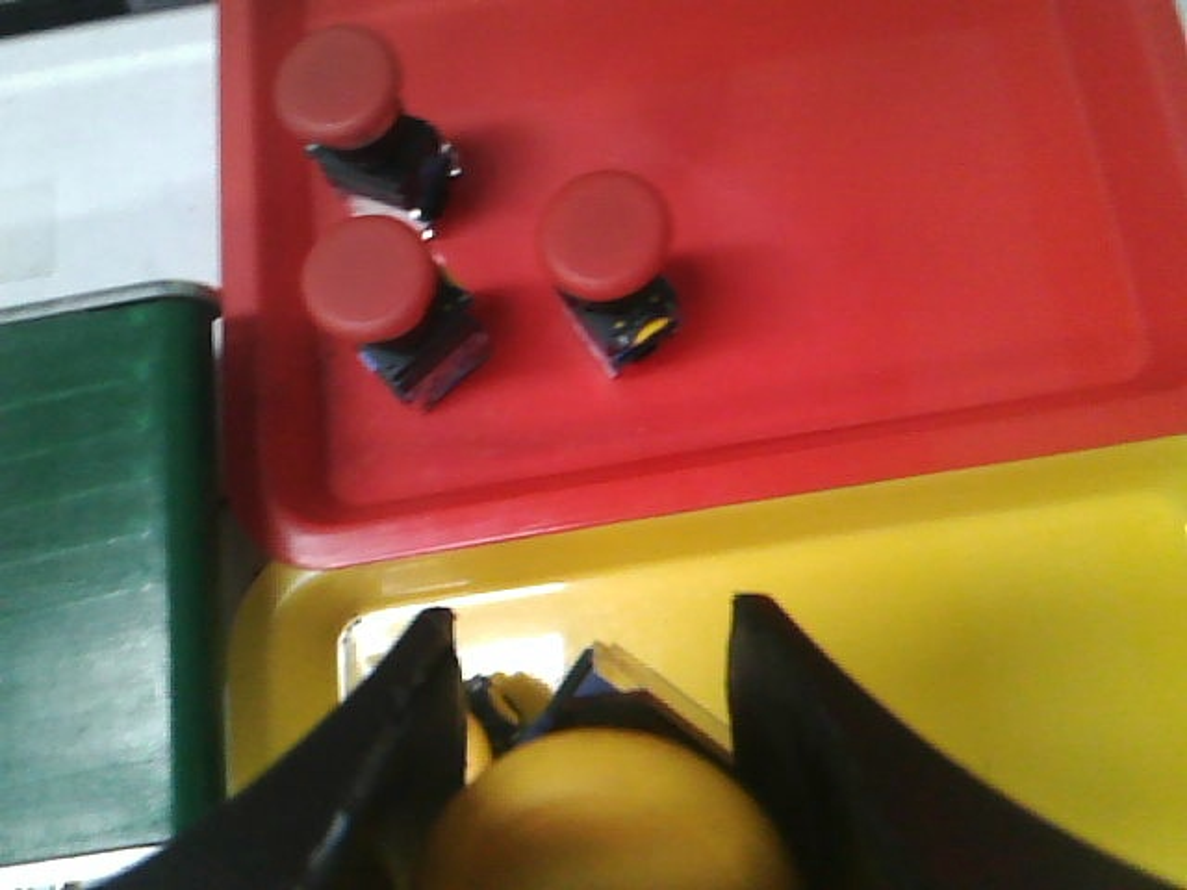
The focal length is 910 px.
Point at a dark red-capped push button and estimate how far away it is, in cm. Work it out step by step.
Position in the image: (368, 282)
Edge pixels: (311, 251), (427, 309)
Size in pixels = √((427 − 311)² + (309 − 251)²) = 130 px
Actual size ≈ 3.7 cm
Distance = focal length × actual size ÷ size in pixels = 910 × 3.7 ÷ 130 = 25.9 cm
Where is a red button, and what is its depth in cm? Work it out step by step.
Position in the image: (340, 82)
Edge pixels: (275, 88), (399, 88)
Size in pixels = 399 − 275 = 124 px
Actual size ≈ 3.8 cm
Distance = focal length × actual size ÷ size in pixels = 910 × 3.8 ÷ 124 = 27.9 cm
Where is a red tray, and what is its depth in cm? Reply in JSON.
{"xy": [924, 193], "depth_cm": 33.1}
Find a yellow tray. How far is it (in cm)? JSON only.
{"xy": [1004, 601], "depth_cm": 29.7}
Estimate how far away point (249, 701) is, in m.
0.276
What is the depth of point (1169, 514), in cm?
29.8
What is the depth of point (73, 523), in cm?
25.5
